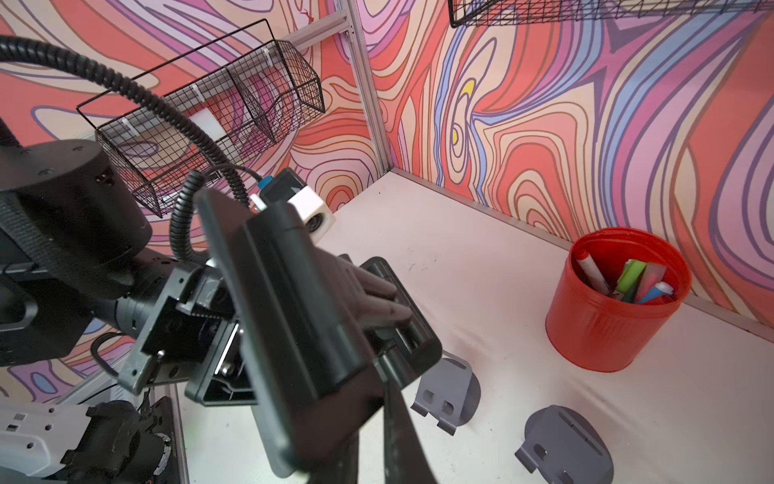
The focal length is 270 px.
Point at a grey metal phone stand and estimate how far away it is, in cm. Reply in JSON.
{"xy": [447, 382], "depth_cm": 35.7}
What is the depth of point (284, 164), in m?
0.708
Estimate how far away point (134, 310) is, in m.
0.181
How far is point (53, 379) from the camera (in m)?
0.586
